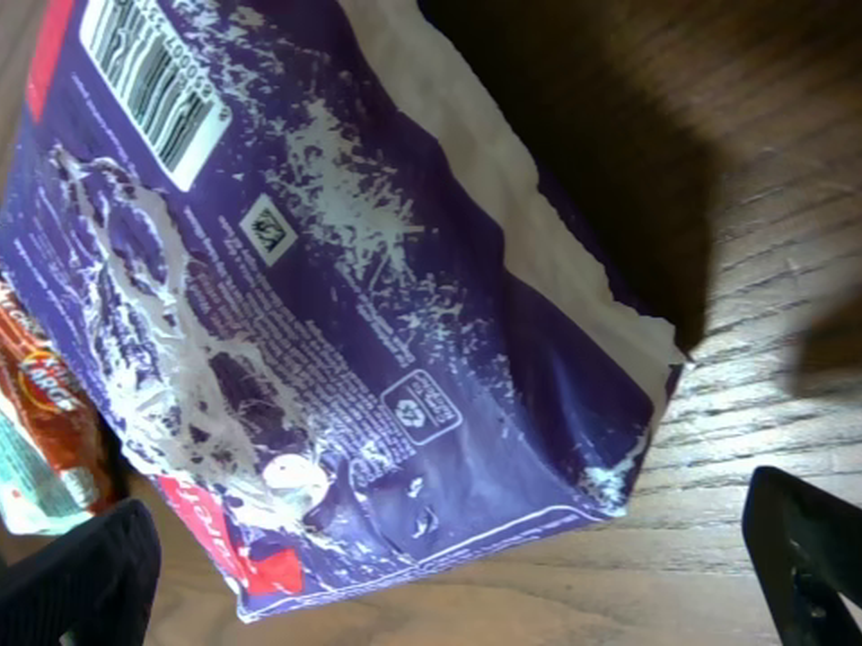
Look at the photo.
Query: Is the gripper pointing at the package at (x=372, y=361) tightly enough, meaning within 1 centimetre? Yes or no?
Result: no
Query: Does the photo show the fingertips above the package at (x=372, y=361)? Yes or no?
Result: no
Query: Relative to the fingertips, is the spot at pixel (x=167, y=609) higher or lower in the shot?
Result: lower
